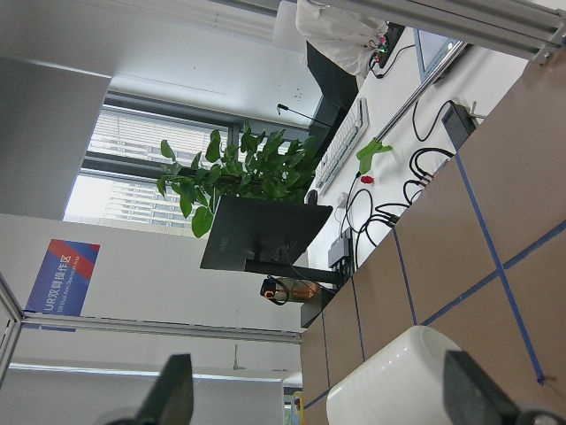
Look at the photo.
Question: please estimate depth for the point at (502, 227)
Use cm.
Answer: 60.7

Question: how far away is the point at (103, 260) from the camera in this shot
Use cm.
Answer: 262.5

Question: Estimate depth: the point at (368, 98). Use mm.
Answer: 1350

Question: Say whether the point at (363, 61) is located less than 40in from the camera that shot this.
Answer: no

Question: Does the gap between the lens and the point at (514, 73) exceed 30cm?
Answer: yes

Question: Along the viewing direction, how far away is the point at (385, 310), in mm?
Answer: 908

